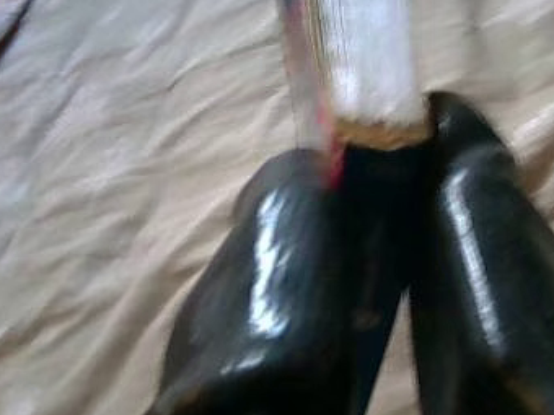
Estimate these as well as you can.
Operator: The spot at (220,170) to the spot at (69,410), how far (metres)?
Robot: 0.198 meters
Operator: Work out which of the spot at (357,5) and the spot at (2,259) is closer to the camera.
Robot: The spot at (357,5)
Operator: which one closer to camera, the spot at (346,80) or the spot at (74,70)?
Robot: The spot at (346,80)
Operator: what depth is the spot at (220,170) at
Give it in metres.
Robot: 0.507 meters
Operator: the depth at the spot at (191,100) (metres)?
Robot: 0.585 meters
